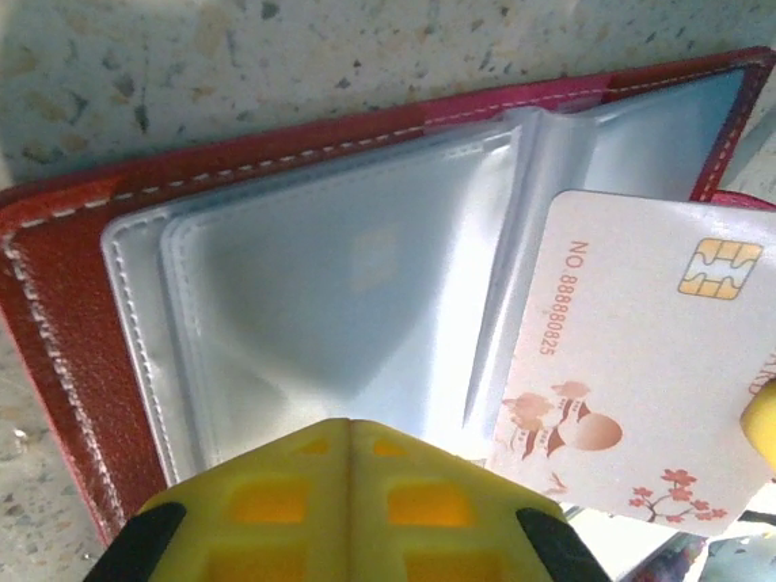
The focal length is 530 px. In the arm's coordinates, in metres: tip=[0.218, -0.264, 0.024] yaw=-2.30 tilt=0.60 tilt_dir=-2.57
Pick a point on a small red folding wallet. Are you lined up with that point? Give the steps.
Small red folding wallet: at (35, 232)
Going straight down, the gripper lands at: (308, 394)
Offset right in the picture: about -0.033 m
Offset up in the picture: about 0.052 m
Picture right, in the arm's axes = (cos(yaw), sin(yaw)) = (cos(-2.30), sin(-2.30)) = (-0.666, -0.746)
Picture up, in the arm's axes = (-sin(yaw), cos(yaw)) = (0.746, -0.666)
Move = offset right * picture right + offset up * picture up = -0.033 * (-0.666, -0.746) + 0.052 * (0.746, -0.666) = (0.061, -0.010) m
New position = tip + move = (0.218, -0.264) + (0.061, -0.010) = (0.279, -0.274) m
Length of the move = sqrt(0.061^2 + (-0.010)^2) = 0.062 m
Lined up (within 0.02 m)? 0.062 >= 0.02, so no
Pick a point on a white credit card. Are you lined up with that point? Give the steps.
White credit card: at (645, 352)
Going straight down, the gripper lands at: (308, 394)
Offset right in the picture: about 0.054 m
Offset up in the picture: about 0.010 m
Picture right, in the arm's axes = (cos(yaw), sin(yaw)) = (cos(-2.30), sin(-2.30)) = (-0.666, -0.746)
Picture up, in the arm's axes = (-sin(yaw), cos(yaw)) = (0.746, -0.666)
Move = offset right * picture right + offset up * picture up = 0.054 * (-0.666, -0.746) + 0.010 * (0.746, -0.666) = (-0.029, -0.047) m
New position = tip + move = (0.218, -0.264) + (-0.029, -0.047) = (0.189, -0.311) m
Length of the move = sqrt((-0.029)^2 + (-0.047)^2) = 0.055 m
Lined up (within 0.02 m)? 0.055 >= 0.02, so no
